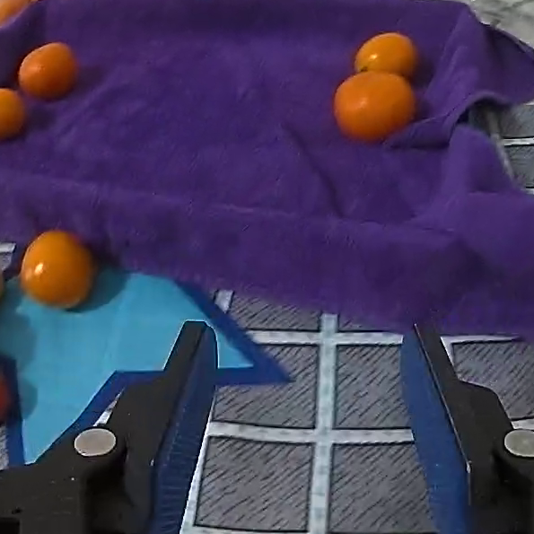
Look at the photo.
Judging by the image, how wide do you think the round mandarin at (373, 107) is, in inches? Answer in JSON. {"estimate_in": 1.6}
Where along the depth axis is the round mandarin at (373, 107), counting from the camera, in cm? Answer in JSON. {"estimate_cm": 26.0}
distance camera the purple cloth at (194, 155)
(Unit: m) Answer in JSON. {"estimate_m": 0.276}
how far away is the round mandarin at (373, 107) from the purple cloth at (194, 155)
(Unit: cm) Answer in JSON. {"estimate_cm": 9.3}
